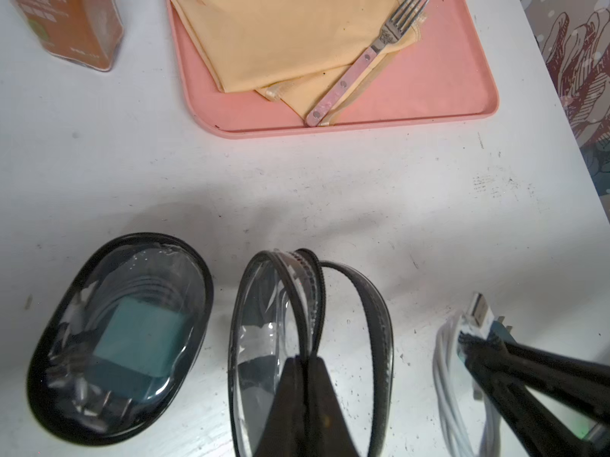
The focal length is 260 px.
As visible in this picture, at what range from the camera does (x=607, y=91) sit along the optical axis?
0.420m

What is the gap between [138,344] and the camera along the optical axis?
143 millimetres

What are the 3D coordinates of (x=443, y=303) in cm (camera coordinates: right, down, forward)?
(13.9, 7.0, 26.1)

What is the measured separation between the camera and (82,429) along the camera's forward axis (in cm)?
12.7

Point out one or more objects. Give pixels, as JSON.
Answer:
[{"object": "white cable", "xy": [445, 377]}, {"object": "open case", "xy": [266, 317]}]

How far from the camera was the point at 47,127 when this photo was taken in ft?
0.570

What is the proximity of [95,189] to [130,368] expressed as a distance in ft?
0.379

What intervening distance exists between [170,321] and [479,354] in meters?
0.172

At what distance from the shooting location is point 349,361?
0.217 metres

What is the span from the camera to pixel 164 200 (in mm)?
190

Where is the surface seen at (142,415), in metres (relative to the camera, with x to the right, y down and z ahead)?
(-0.086, 0.092, 0.136)

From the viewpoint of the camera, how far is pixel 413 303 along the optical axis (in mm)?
248

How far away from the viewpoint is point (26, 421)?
0.146m

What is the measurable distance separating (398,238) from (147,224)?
0.717ft

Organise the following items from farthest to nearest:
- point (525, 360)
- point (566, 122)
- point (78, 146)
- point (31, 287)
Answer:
point (566, 122), point (78, 146), point (31, 287), point (525, 360)

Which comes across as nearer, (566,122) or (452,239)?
(452,239)

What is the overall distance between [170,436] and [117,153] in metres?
0.185

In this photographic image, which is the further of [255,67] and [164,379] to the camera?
[255,67]
